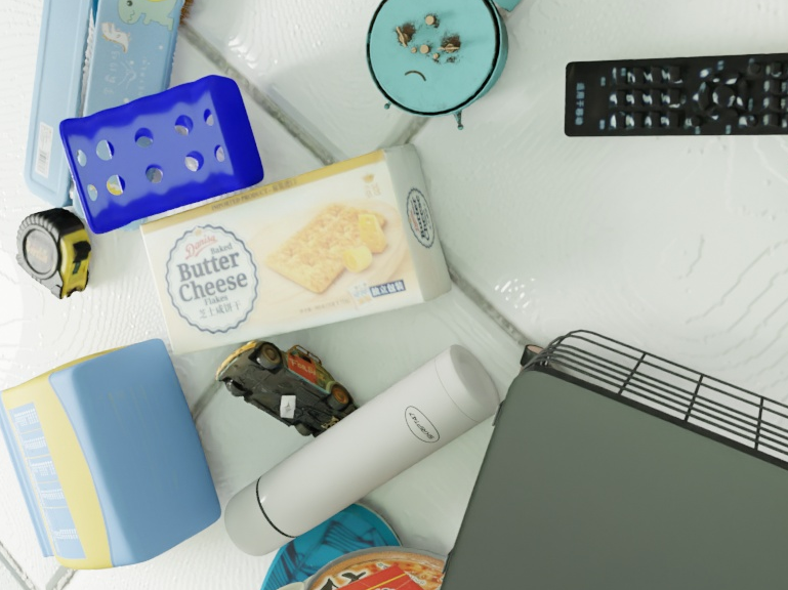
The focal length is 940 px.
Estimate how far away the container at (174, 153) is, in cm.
67.1
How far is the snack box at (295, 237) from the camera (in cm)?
66.5
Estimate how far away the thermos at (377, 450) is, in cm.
65.9
